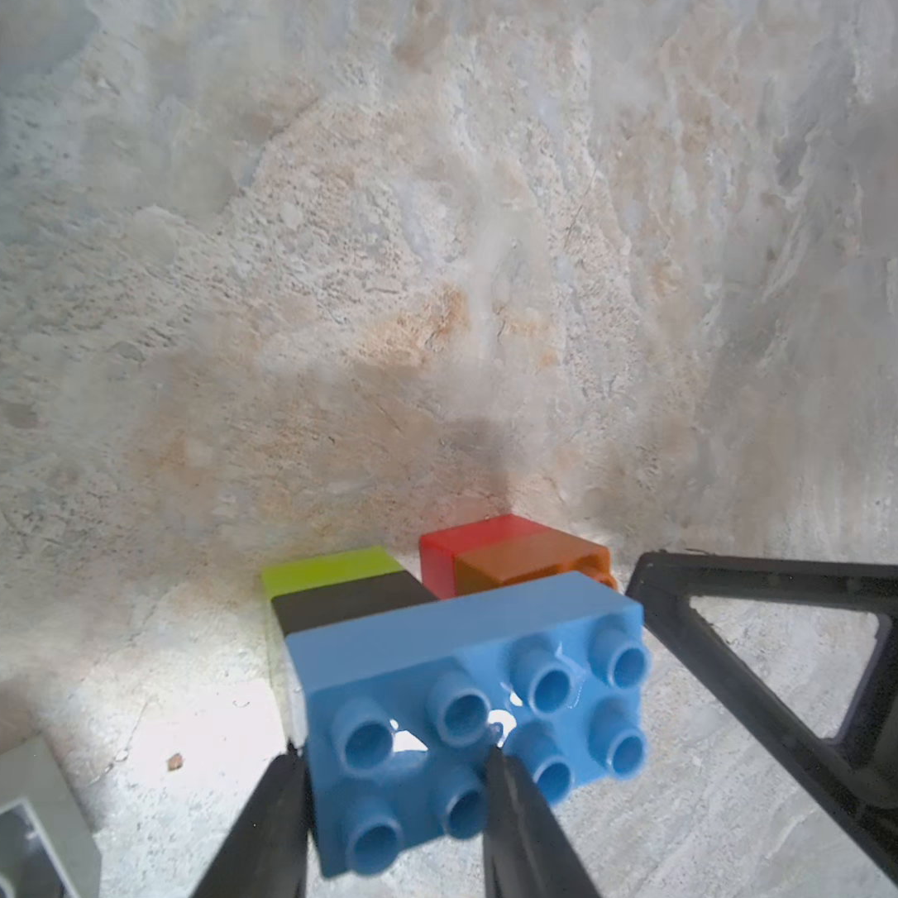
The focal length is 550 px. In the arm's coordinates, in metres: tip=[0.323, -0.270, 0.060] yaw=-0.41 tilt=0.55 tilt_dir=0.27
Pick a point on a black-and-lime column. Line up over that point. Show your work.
Black-and-lime column: at (344, 595)
Where the gripper would land: (402, 777)
Offset right in the image ≈ -0.002 m
Offset up in the image ≈ 0.023 m
Image right, in the arm's axes = (cos(yaw), sin(yaw)) = (cos(-0.41), sin(-0.41)) = (0.917, -0.399)
Image up, in the arm's axes = (-sin(yaw), cos(yaw)) = (0.399, 0.917)
Move = offset right × image right + offset up × image up = -0.002 × (0.917, -0.399) + 0.023 × (0.399, 0.917) = (0.007, 0.022) m
Goal = tip + move = (0.323, -0.270) + (0.007, 0.022) = (0.330, -0.248) m
Length of the move = √(0.007² + 0.022²) = 0.023 m
Lined up to begin with (within 0.02 m)? 0.023 ≥ 0.02, so no
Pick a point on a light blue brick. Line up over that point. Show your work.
Light blue brick: at (465, 646)
Where the gripper would land: (402, 777)
Offset right in the image ≈ 0.005 m
Offset up in the image ≈ 0.025 m
Image right, in the arm's axes = (cos(yaw), sin(yaw)) = (cos(-0.41), sin(-0.41)) = (0.917, -0.399)
Image up, in the arm's axes = (-sin(yaw), cos(yaw)) = (0.399, 0.917)
Move = offset right × image right + offset up × image up = 0.005 × (0.917, -0.399) + 0.025 × (0.399, 0.917) = (0.015, 0.021) m
Goal = tip + move = (0.323, -0.270) + (0.015, 0.021) = (0.338, -0.249) m
Length of the move = √(0.015² + 0.021²) = 0.026 m
Lined up to begin with (within 0.02 m)? 0.026 ≥ 0.02, so no
